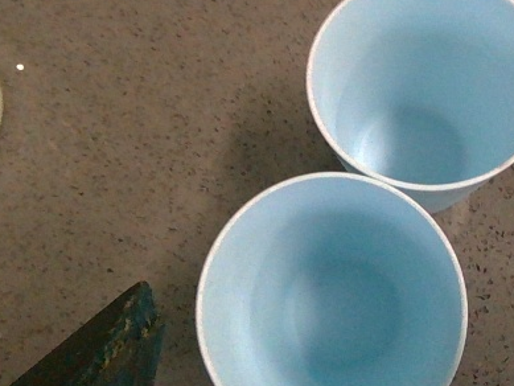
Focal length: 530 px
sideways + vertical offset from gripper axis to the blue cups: Before approaching the blue cups, the arm must first move 0.1 inches to the left and 3.6 inches down.
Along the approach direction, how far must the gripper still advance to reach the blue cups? The forward distance from the fingertips along the gripper's pointing direction to the blue cups is 3.5 inches.
